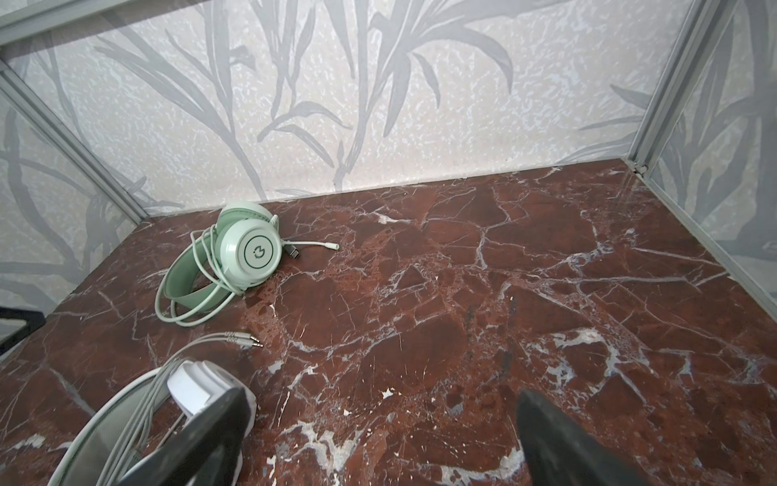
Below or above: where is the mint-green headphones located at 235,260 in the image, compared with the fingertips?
above
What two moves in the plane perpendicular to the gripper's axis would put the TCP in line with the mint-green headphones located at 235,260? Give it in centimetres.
21.2 left and 11.9 down
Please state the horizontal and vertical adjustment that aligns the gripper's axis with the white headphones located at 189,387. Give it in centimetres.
17.9 left and 14.6 down
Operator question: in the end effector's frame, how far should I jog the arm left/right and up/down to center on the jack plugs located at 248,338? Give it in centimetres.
18.8 left and 21.0 down
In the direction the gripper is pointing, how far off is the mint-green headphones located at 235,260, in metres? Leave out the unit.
0.302
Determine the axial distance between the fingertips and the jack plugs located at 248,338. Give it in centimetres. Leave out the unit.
24.3
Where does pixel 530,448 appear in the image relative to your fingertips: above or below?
below
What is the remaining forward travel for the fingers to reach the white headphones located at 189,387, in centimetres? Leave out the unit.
11.8
